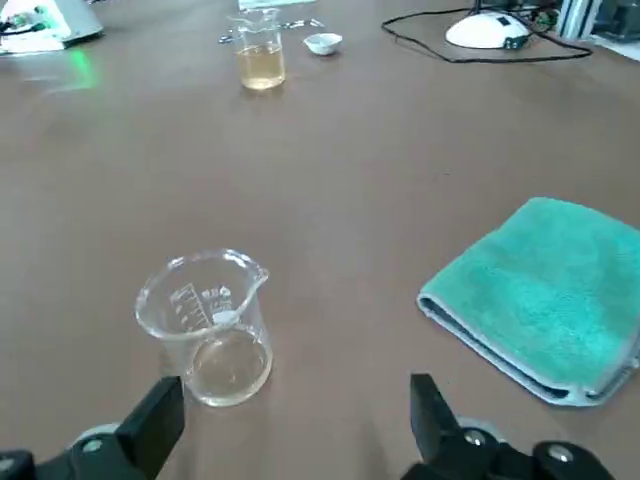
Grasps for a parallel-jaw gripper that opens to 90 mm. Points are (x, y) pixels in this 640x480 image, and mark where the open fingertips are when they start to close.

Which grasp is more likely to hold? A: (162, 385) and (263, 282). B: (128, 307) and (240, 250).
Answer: A

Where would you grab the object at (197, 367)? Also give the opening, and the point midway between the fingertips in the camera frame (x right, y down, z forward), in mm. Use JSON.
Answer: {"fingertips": [[143, 350], [268, 286]], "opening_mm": 77, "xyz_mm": [-64, 43, 222]}

